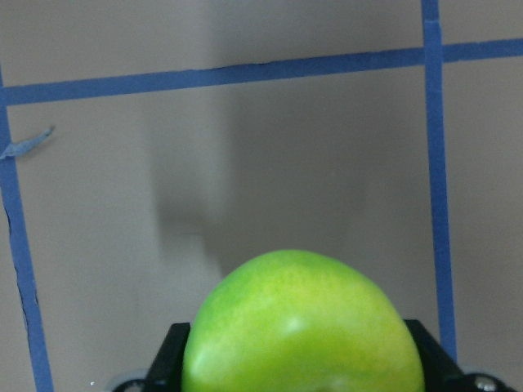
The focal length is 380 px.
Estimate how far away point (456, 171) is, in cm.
21.8
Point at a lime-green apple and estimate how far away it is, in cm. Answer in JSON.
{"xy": [295, 322], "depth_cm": 11.2}
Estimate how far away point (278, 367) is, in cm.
11.1
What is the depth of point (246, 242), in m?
0.216
